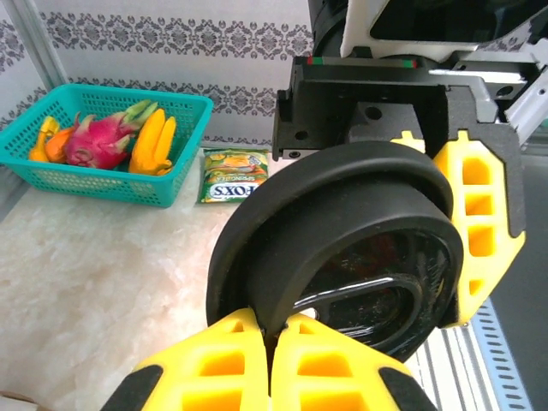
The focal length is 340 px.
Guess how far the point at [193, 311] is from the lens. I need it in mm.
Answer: 492 millimetres
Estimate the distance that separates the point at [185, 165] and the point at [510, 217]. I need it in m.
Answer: 0.516 metres
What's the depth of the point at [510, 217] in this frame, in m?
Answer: 0.112 metres
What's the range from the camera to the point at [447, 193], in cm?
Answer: 9.4 centimetres
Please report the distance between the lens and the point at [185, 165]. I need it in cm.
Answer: 57.2 centimetres
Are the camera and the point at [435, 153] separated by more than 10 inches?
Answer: no
